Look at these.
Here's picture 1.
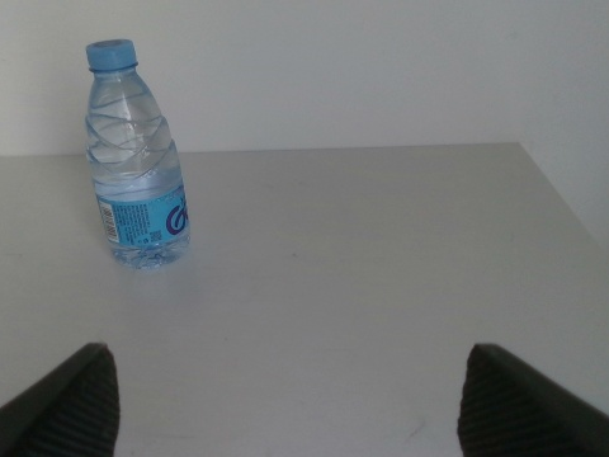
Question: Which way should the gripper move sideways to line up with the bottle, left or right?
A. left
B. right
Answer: A

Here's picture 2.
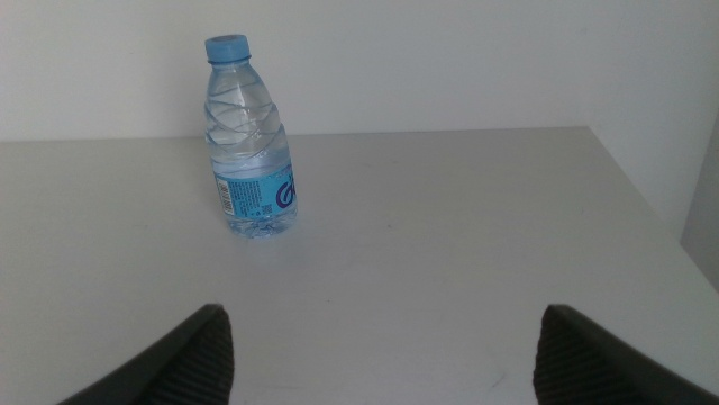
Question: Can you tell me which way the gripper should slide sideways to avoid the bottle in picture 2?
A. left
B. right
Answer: B

